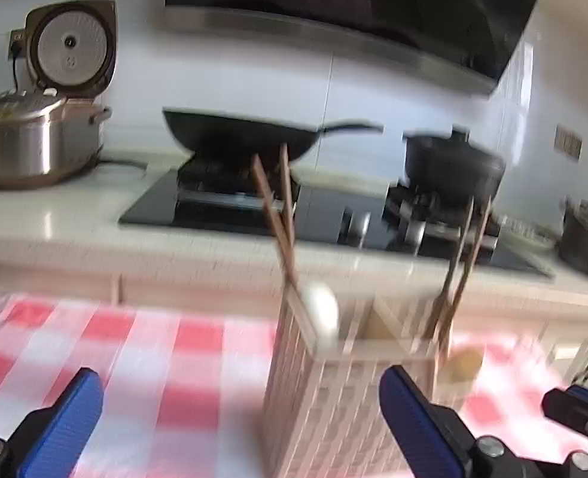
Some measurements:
Query: For the white woven utensil holder at 332,404 and the wok at 237,133, which is farther from the camera?
Result: wok
Query: What is the depth value of the rice cooker at 40,142, in centimeters?
Result: 54.8
Query: What's the camera's distance to the white spoon at 321,307, in centimeters?
Result: 26.0
Query: How far is the spot at pixel 202,270 from me, looking through this camera, in centimeters?
Result: 42.2
Query: Kindly provide the distance between the rice cooker at 40,142 and the wok at 237,133. (in centimeters)
Result: 37.0
Query: Farther one, the black pot at 452,166 or the spot at pixel 370,106?
Result: spot at pixel 370,106
Query: Taking 60 cm as the threshold, is the spot at pixel 459,405 beyond it from the camera?
Result: Nope
Query: Measure the straight-line distance from the white spoon at 321,307 to the spot at pixel 147,424. (in centimeters)
Result: 18.6
